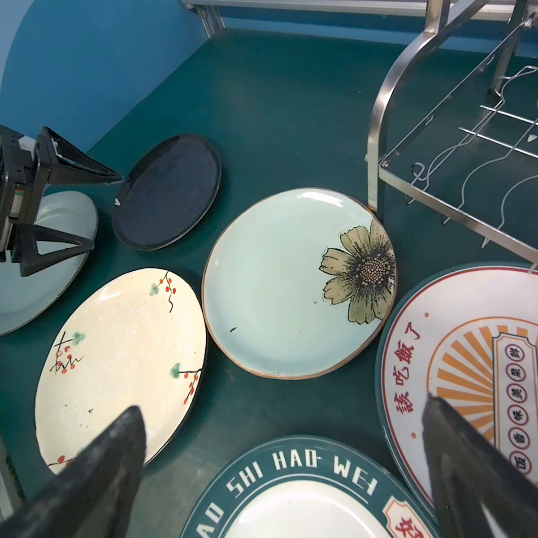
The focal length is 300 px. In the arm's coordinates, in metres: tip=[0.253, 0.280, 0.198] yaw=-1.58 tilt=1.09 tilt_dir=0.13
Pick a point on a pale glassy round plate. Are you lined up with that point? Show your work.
Pale glassy round plate: pixel (298, 288)
Going straight down, the gripper lands at: (329, 446)
Error right in the picture ≈ -0.018 m
Error up in the picture ≈ 0.132 m
Picture right, in the arm's axes = (cos(yaw), sin(yaw)) = (cos(-1.58), sin(-1.58)) = (-0.009, -1.000)
Picture up, in the arm's axes = (-sin(yaw), cos(yaw)) = (1.000, -0.009)
Move = error right × picture right + error up × picture up = -0.018 × (-0.009, -1.000) + 0.132 × (1.000, -0.009) = (0.132, 0.017) m
Goal = tip + move = (0.253, 0.280) + (0.132, 0.017) = (0.385, 0.297) m
Length of the move = √(0.132² + 0.017²) = 0.133 m
Lined up (within 0.02 m)? 0.133 ≥ 0.02, so no
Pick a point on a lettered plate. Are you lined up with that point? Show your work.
Lettered plate: pixel (301, 486)
Going straight down, the gripper lands at: (329, 446)
Error right in the picture ≈ -0.025 m
Error up in the picture ≈ -0.023 m
Picture right, in the arm's axes = (cos(yaw), sin(yaw)) = (cos(-1.58), sin(-1.58)) = (-0.009, -1.000)
Picture up, in the arm's axes = (-sin(yaw), cos(yaw)) = (1.000, -0.009)
Move = error right × picture right + error up × picture up = -0.025 × (-0.009, -1.000) + (-0.023) × (1.000, -0.009) = (-0.023, 0.025) m
Goal = tip + move = (0.253, 0.280) + (-0.023, 0.025) = (0.230, 0.305) m
Length of the move = √((-0.023)² + 0.025²) = 0.034 m
Lined up (within 0.02 m)? 0.034 ≥ 0.02, so no
